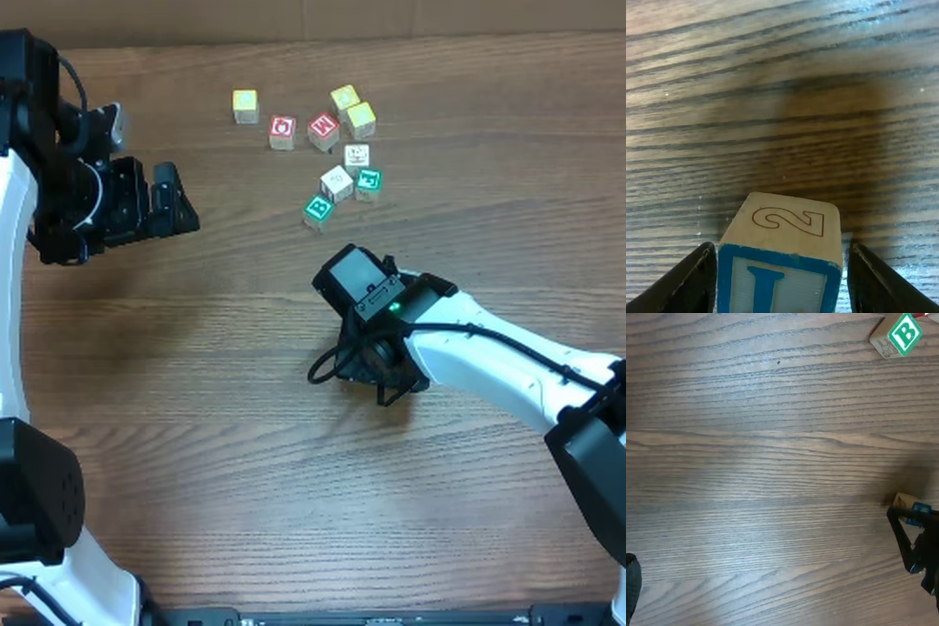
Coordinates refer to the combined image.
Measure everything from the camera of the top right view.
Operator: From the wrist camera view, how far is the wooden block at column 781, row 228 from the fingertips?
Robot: 0.9 inches
